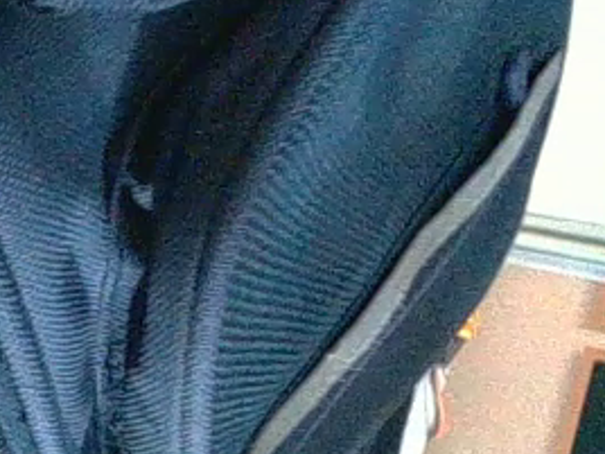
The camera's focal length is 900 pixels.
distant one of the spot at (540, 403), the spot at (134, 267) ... the spot at (540, 403)
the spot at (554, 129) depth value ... 0.772 m
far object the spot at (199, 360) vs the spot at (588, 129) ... the spot at (588, 129)
